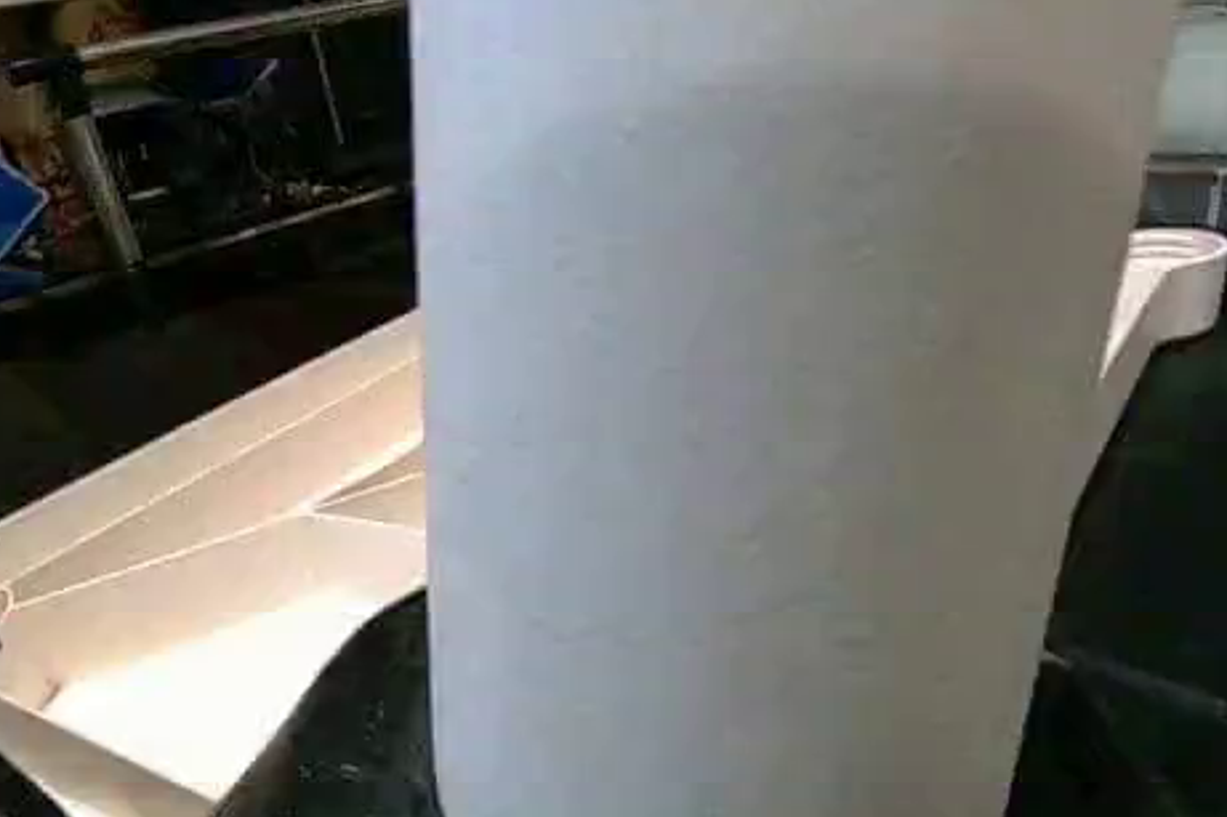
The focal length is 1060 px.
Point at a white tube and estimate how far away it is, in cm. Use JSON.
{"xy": [783, 155], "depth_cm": 5.2}
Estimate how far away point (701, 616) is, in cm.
6.0
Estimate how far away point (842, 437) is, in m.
0.057
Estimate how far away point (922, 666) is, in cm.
6.2
